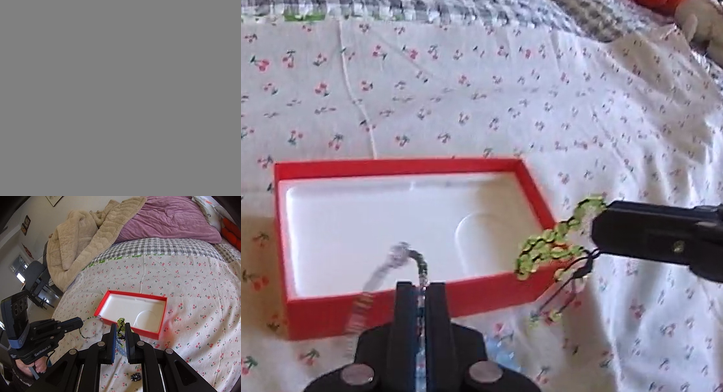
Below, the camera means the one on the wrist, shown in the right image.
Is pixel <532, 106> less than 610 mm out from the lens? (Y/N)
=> Y
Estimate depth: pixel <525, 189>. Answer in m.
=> 0.294 m
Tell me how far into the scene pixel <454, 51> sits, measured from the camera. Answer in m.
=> 0.432 m
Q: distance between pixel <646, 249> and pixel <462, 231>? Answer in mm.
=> 141 mm
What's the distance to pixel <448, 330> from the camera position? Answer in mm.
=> 95 mm
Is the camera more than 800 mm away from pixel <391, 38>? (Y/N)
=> N
